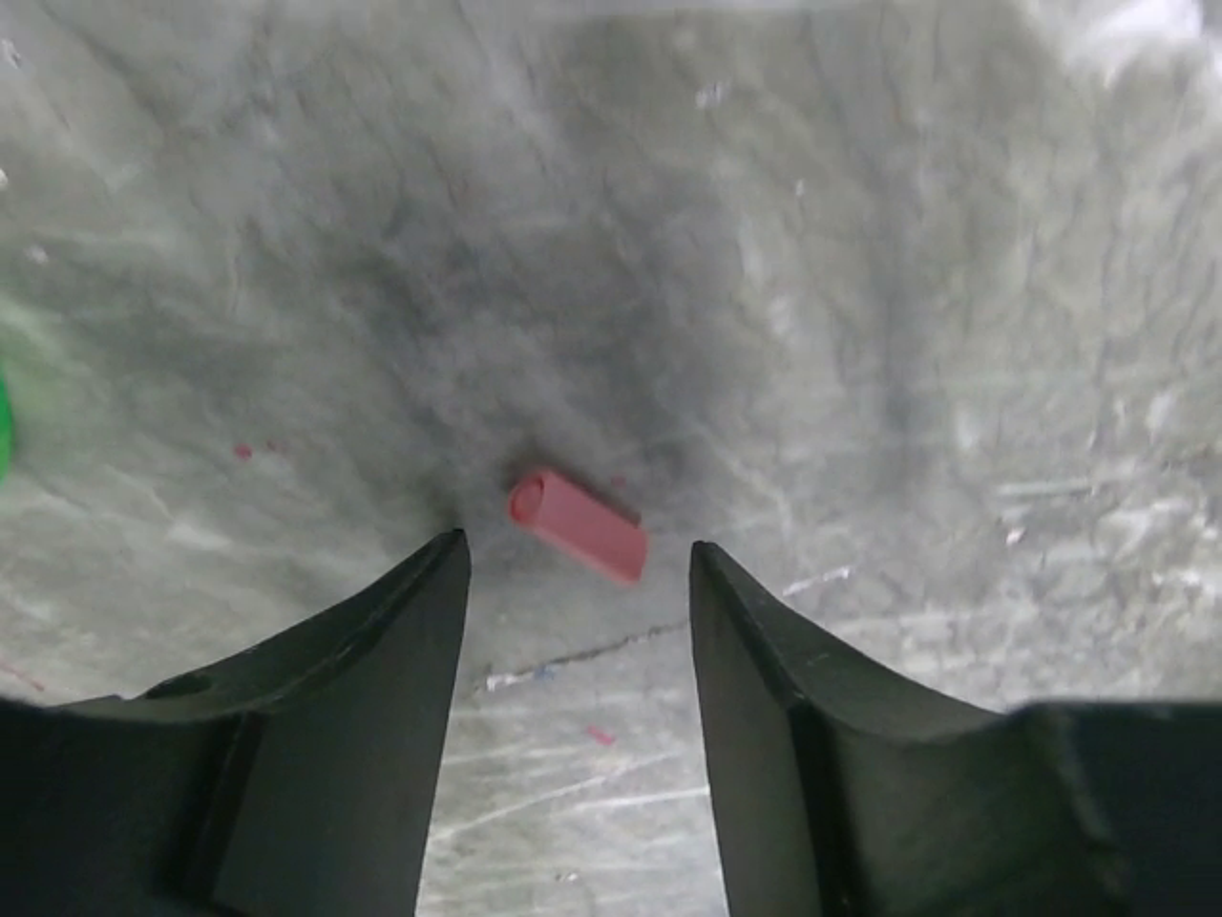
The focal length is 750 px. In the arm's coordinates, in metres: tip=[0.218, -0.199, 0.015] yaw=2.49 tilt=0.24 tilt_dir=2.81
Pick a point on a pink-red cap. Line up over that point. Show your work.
Pink-red cap: pixel (577, 526)
Going straight down, the gripper lands at: (578, 552)
Gap right in the image ≈ 0.000 m
Gap up in the image ≈ 0.008 m
Image right, in the arm's axes = (cos(yaw), sin(yaw)) = (cos(2.49), sin(2.49)) = (-0.795, 0.606)
Image up, in the arm's axes = (-sin(yaw), cos(yaw)) = (-0.606, -0.795)
Move = gap right × image right + gap up × image up = 0.000 × (-0.795, 0.606) + 0.008 × (-0.606, -0.795) = (-0.005, -0.006) m
Goal = tip + move = (0.218, -0.199) + (-0.005, -0.006) = (0.213, -0.205) m
Distance to move = √((-0.005)² + (-0.006)²) = 0.008 m
Already lined up (within 0.02 m)? 0.008 < 0.02, so yes
